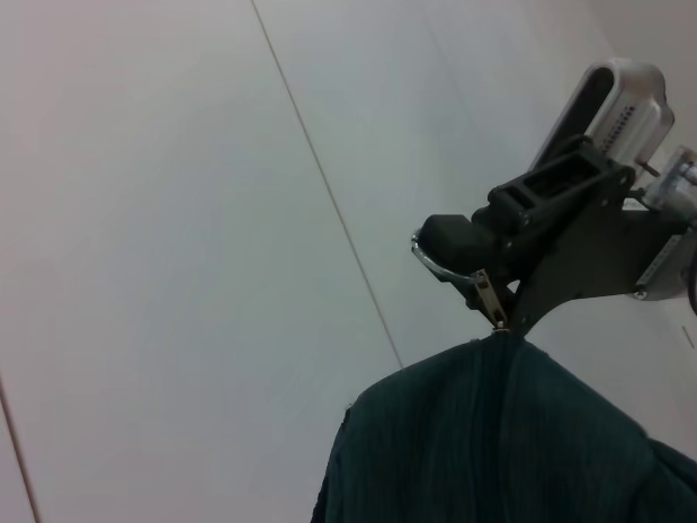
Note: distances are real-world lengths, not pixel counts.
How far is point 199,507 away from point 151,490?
0.04 metres

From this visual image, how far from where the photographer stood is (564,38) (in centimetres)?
137.9

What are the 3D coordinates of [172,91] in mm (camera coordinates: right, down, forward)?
(-165, -159, 644)

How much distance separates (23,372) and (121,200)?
165 mm

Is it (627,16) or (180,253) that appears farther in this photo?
(627,16)

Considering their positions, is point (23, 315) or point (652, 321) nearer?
point (23, 315)

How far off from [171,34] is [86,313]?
316mm

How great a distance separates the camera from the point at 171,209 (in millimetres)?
586

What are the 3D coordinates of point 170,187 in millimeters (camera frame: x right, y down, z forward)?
(-155, -64, 595)

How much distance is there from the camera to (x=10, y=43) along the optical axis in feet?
1.80

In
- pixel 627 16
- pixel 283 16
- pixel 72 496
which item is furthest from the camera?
pixel 627 16

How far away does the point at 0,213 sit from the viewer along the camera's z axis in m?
0.49

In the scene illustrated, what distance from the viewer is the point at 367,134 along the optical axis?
82.0 centimetres

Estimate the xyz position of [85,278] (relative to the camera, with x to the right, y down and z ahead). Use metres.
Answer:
(-0.195, 0.013, 0.507)

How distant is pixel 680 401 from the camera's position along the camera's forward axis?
3.467ft

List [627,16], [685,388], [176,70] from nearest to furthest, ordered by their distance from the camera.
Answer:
[176,70], [685,388], [627,16]

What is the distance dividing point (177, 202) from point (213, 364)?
0.15m

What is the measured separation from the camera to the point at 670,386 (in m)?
1.05

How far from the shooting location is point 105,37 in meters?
0.62

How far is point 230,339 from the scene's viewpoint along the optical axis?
22.45 inches

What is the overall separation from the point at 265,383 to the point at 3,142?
0.27 m

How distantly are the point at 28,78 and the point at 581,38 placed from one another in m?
1.20
